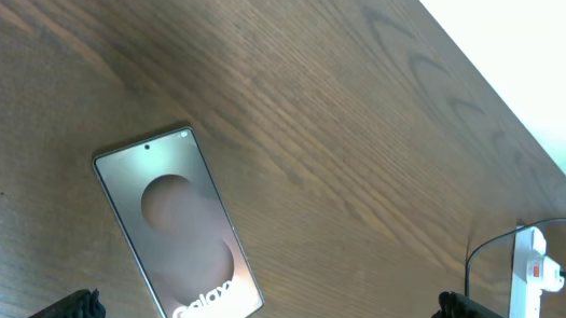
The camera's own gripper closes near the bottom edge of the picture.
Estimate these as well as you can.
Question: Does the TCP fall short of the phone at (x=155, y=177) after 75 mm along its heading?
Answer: yep

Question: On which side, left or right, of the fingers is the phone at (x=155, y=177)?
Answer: left

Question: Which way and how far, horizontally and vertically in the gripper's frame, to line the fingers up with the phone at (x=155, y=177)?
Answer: 89 mm to the left, 34 mm down

